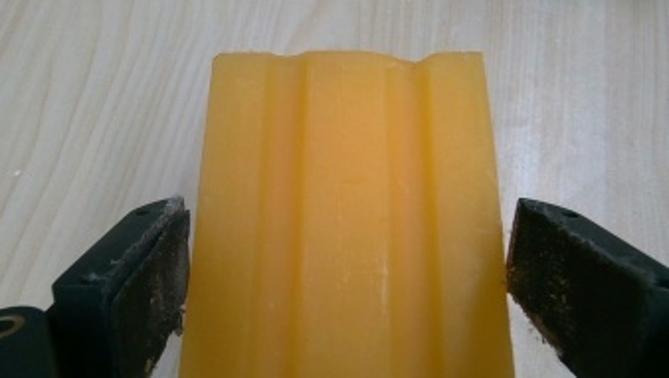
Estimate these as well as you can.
So how far is pixel (x=145, y=337) from the block at (x=347, y=157)? Reply in plain English.
=> About 0.058 m apart.
Let me know the depth of pixel (x=34, y=70). Reply in plain English.
=> 0.210 m, roughly.
Between pixel (x=58, y=198) and pixel (x=34, y=70), what's the distance? Reply in plain English.
=> Around 0.073 m.
